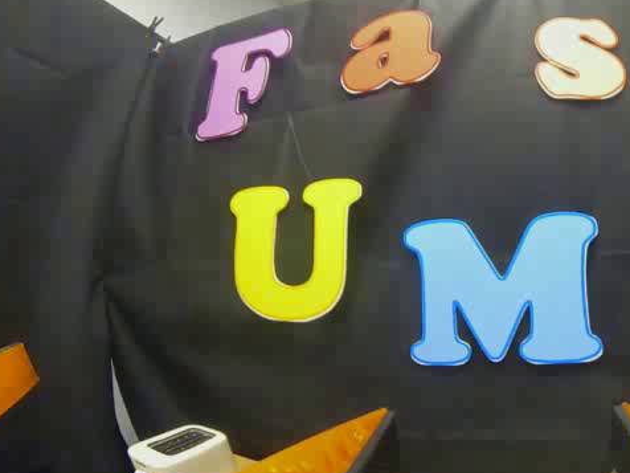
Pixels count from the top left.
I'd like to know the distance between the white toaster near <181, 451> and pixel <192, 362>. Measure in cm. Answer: My estimate is 30.9 cm.
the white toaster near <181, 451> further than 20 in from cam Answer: yes
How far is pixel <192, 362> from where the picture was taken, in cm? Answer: Depth: 97.4 cm.
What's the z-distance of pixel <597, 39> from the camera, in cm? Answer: About 59.3 cm from the camera.
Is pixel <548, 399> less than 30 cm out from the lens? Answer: no
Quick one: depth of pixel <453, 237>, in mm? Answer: It's about 703 mm away.
